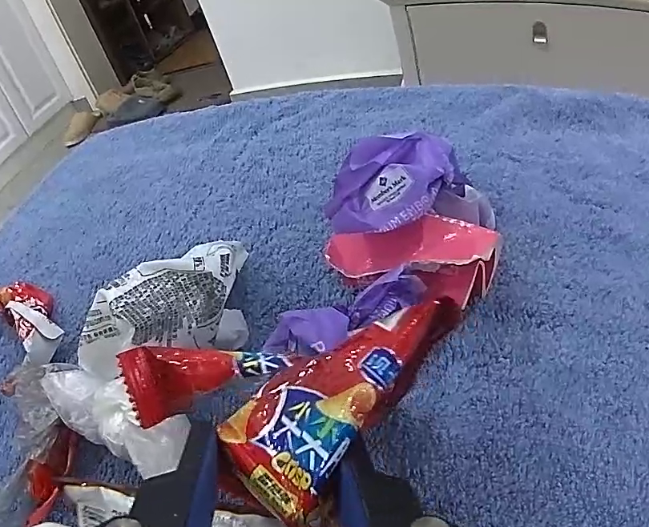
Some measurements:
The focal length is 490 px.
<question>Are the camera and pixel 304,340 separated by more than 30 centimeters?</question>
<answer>No</answer>
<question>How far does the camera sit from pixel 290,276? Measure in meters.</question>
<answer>0.249 meters</answer>
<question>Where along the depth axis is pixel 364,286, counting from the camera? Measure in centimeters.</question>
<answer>20.9 centimeters</answer>
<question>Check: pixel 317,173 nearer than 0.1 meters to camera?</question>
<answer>No</answer>
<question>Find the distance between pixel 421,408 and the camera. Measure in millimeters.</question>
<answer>178 millimeters</answer>
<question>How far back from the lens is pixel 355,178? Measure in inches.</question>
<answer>7.8 inches</answer>
